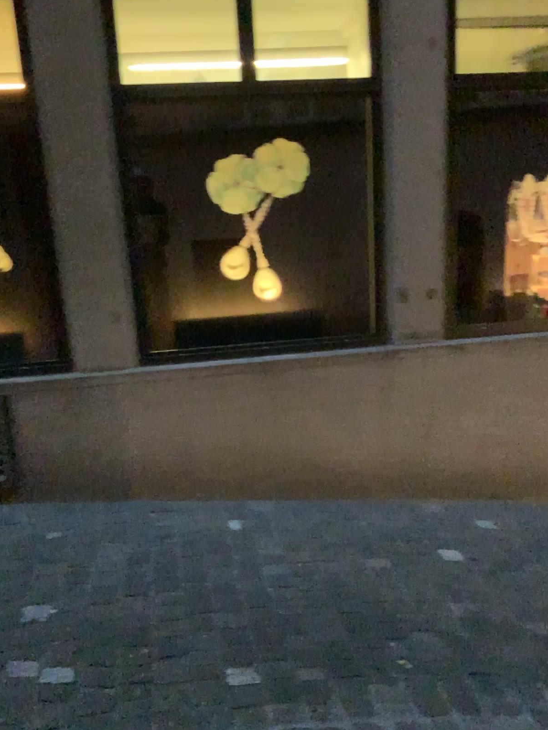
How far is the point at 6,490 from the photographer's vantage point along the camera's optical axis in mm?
3355

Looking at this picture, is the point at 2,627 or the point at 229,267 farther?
the point at 229,267

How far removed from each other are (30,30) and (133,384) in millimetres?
1543

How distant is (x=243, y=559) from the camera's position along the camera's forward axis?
9.69 ft

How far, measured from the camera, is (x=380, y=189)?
3.43m

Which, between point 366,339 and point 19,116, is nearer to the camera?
point 19,116

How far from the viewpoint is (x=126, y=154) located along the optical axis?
127 inches

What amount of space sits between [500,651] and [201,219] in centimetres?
218

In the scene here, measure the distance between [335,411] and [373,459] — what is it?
33 cm

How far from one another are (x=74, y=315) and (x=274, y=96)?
1322 mm

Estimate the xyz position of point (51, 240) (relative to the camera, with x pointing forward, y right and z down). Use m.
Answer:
(3.24, -0.99, -0.55)

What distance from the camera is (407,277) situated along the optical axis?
11.5 ft

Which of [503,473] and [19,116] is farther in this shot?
[503,473]

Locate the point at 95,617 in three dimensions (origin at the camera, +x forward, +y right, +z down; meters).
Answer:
(2.46, -0.61, 0.86)

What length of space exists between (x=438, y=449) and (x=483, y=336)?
2.00 feet

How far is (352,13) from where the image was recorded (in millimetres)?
3622

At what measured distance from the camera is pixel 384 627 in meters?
2.52

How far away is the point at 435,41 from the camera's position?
10.8ft

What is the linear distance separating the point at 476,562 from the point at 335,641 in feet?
2.97

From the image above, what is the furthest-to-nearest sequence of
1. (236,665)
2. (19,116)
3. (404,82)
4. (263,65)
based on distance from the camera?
(263,65), (404,82), (19,116), (236,665)

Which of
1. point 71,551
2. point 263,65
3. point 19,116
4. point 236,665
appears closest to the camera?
point 236,665

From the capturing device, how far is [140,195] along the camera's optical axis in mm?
3274

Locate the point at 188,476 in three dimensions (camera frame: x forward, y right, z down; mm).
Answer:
(3494, -414, 540)
